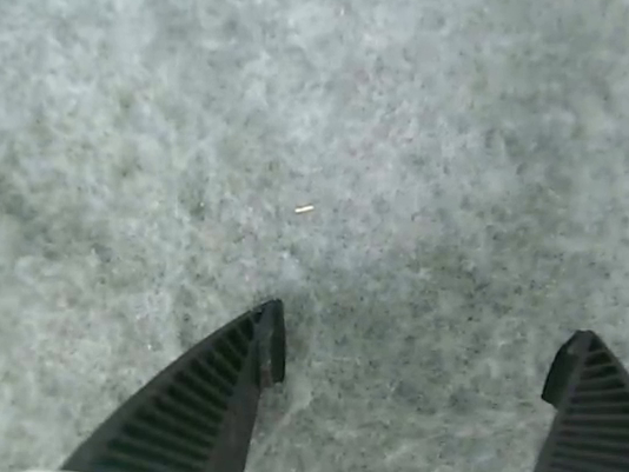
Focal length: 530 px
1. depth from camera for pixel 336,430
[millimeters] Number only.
127
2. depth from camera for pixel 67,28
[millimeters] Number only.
112
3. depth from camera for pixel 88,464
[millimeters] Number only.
77
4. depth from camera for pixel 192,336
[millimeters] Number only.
120
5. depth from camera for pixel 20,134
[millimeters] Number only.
112
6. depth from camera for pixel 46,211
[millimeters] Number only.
114
